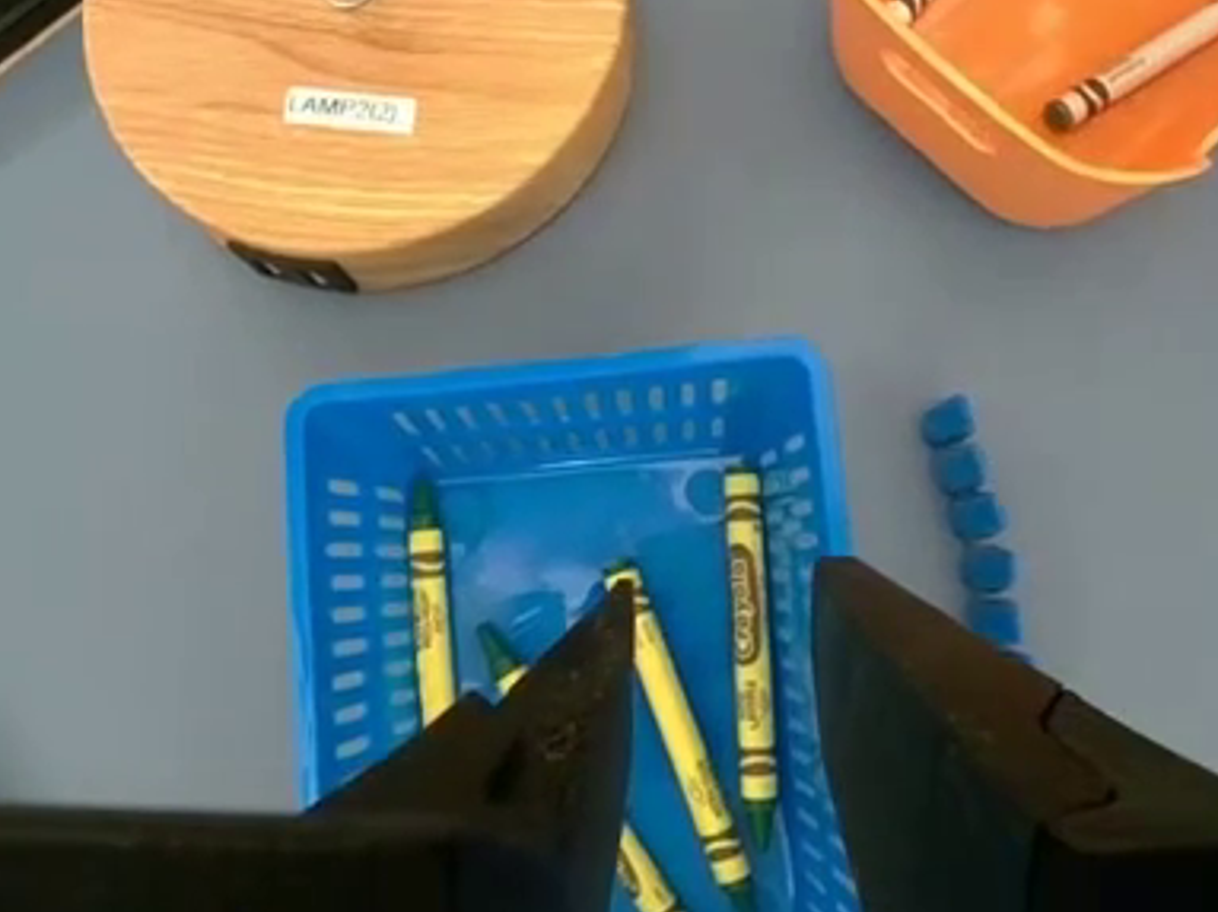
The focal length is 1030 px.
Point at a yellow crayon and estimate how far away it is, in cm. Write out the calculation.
Position in the image: (742, 481)
Opposite edges: (740, 468), (762, 848)
Span in the image = √((762 − 740)² + (848 − 468)²) = 381 px
True span ≈ 9.0 cm
Distance = focal length × true span / span in the image = 1030 × 9.0 / 381 = 24.3 cm
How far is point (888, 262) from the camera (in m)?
0.268
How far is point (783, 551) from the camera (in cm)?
23.9
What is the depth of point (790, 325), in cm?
26.8
